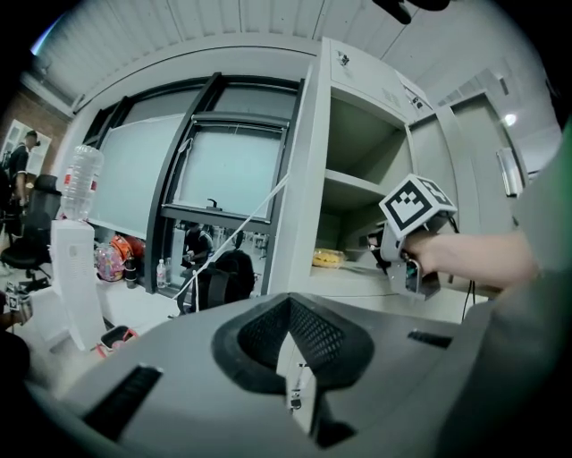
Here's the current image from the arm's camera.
<question>distance between the packet at <329, 258> and point <283, 120>? [cm] Digits only.</question>
<answer>112.0</answer>
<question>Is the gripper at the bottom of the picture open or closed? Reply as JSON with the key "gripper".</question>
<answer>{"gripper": "closed"}</answer>
<question>Compute the depth of point <255, 249> in camera coordinates. [cm] Digits only.</question>
<answer>100.0</answer>
<question>Assess if point <281, 301> is at a larger distance from the camera than point <227, 182>. Write 1 for yes and 0 for no.</question>
<answer>0</answer>
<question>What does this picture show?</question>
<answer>A fisheye view of a room with a gripper in the foreground, a pale open cabinet, an arm holding a device topped with a black-and-white marker cube, and windows with blinds.</answer>
<question>Let me know the depth of the packet at <329, 258>. [cm] Digits only.</question>
<answer>28.8</answer>
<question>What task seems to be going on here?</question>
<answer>Someone seems to be using hand-held grippers to handle a yellow item at a cabinet shelf.</answer>
